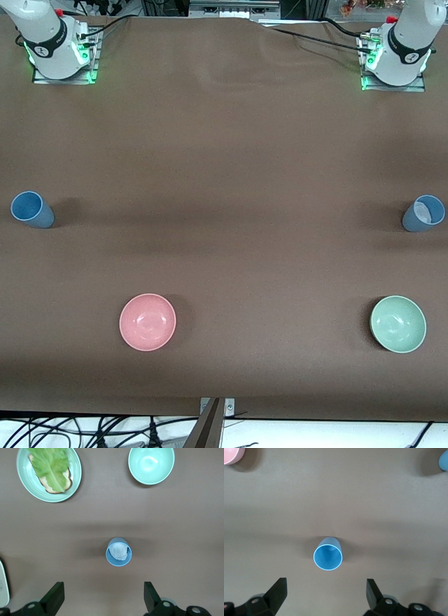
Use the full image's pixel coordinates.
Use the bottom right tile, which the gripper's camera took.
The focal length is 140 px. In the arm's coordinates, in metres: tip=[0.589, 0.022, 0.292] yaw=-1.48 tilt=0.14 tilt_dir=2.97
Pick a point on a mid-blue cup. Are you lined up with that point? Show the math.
Mid-blue cup: pixel (328, 556)
Spot straight below the gripper: (336, 528)
Offset right in the picture ≈ -0.026 m
Offset up in the picture ≈ -0.088 m
Picture right, in the arm's axes = (cos(yaw), sin(yaw)) = (cos(-1.48), sin(-1.48)) = (0.091, -0.996)
Picture up, in the arm's axes = (-sin(yaw), cos(yaw)) = (0.996, 0.091)
Move = offset right · picture right + offset up · picture up = -0.026 · (0.091, -0.996) + (-0.088) · (0.996, 0.091) = (-0.090, 0.018) m
New position = tip + move = (0.589, 0.022) + (-0.090, 0.018) = (0.499, 0.040) m
Length of the move = √((-0.090)² + 0.018²) = 0.092 m
Lined up (within 0.02 m)? 0.092 ≥ 0.02, so no
